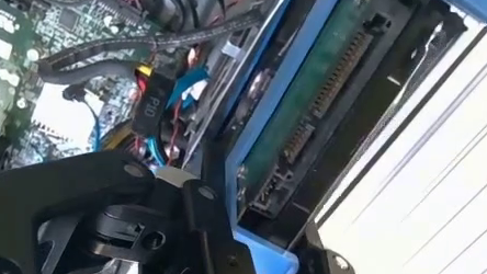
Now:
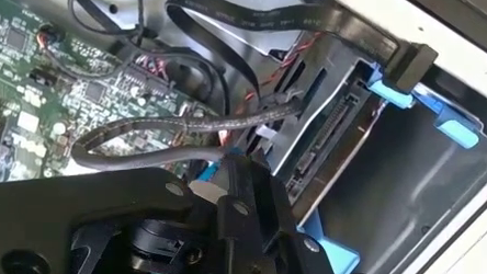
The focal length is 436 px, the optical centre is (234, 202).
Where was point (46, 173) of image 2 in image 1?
[19, 103]
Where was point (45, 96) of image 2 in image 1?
[18, 22]
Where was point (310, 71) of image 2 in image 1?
out of view
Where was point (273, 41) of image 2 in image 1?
out of view
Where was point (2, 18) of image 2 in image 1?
out of view
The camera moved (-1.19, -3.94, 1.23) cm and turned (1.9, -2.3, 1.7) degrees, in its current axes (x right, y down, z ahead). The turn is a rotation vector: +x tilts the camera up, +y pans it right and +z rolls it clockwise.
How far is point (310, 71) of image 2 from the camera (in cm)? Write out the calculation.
Match in image 1: out of view, so can't triangulate
Depth by eye ~ 19.7 cm
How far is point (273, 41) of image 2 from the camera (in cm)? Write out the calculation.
Match in image 1: out of view, so can't triangulate
Depth by eye ~ 20.9 cm
